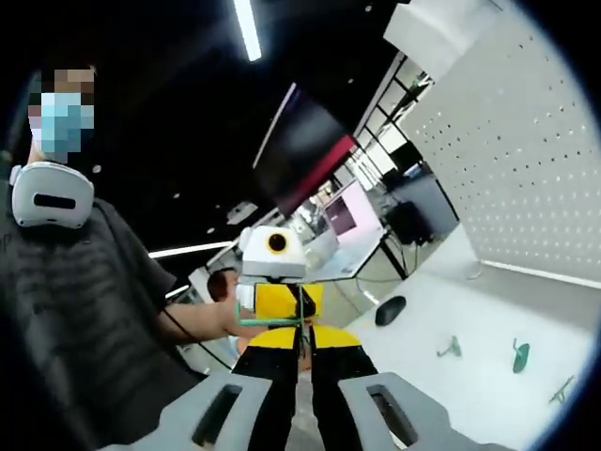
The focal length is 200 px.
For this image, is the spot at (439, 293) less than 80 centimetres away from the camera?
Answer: yes
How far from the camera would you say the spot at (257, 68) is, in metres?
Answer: I'd estimate 1.59 metres.
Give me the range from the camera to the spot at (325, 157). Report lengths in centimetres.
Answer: The depth is 68 centimetres.
